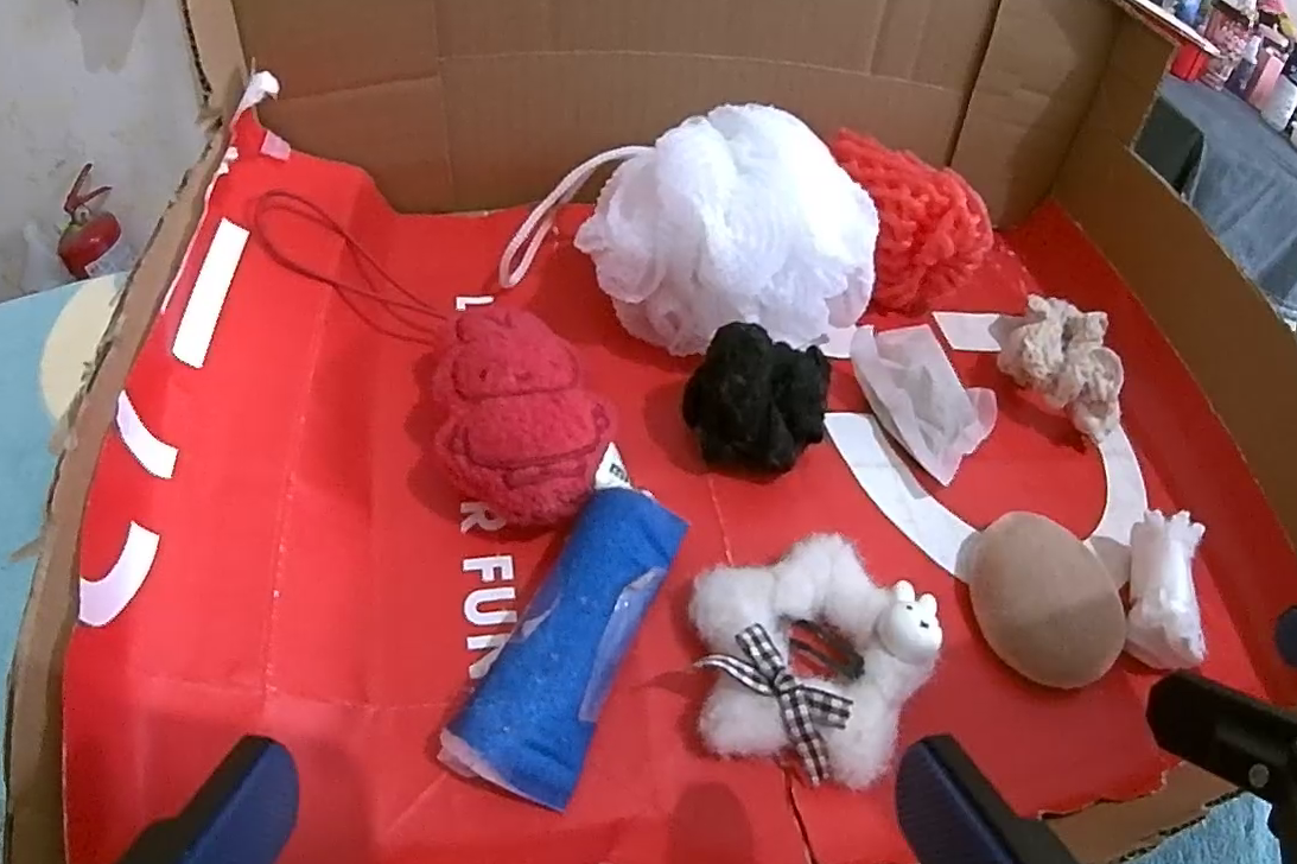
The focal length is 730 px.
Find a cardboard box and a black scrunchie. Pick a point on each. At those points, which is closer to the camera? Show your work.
Cardboard box: pixel (464, 35), depth ≈ 20.5 cm
Black scrunchie: pixel (755, 399), depth ≈ 18.0 cm
Comparison: 18.0 < 20.5
Answer: black scrunchie
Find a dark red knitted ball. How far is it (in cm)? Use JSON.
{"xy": [933, 222], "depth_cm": 21.4}
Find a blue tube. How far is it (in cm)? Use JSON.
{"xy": [523, 730], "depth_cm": 14.6}
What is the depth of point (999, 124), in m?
0.243
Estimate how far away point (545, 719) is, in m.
0.148
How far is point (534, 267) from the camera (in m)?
0.250
